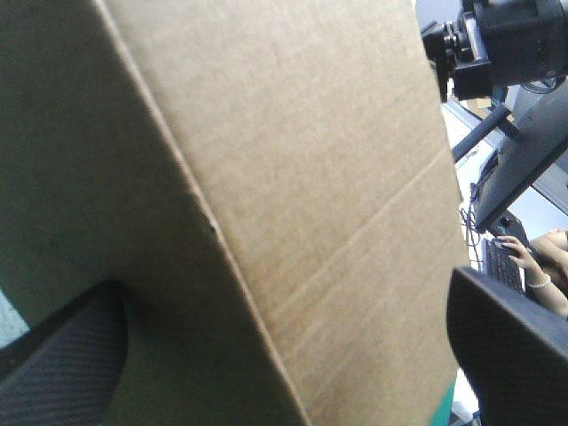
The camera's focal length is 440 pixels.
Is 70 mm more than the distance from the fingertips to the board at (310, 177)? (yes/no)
Yes
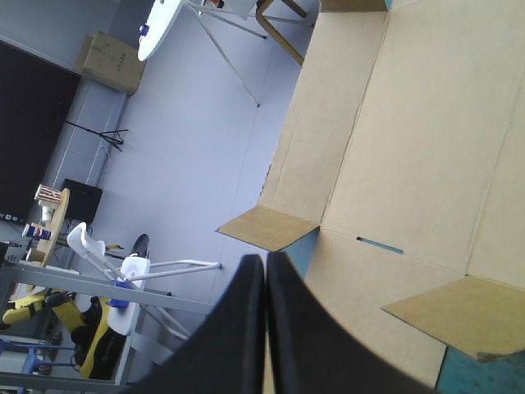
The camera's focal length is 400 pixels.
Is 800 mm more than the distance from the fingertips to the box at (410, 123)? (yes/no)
Yes
